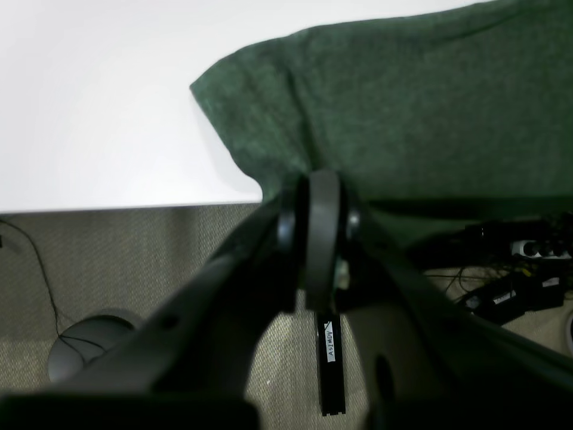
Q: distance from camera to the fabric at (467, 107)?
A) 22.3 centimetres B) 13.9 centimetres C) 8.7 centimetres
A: B) 13.9 centimetres
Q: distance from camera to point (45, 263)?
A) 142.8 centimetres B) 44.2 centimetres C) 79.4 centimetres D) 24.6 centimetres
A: C) 79.4 centimetres
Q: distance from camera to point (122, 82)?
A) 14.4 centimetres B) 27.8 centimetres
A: A) 14.4 centimetres
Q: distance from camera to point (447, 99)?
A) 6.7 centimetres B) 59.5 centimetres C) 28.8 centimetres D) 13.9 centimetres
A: D) 13.9 centimetres
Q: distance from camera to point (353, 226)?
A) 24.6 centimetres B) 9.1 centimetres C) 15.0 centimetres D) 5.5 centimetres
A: B) 9.1 centimetres
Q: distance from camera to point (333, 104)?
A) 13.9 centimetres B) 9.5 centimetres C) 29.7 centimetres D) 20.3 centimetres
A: A) 13.9 centimetres
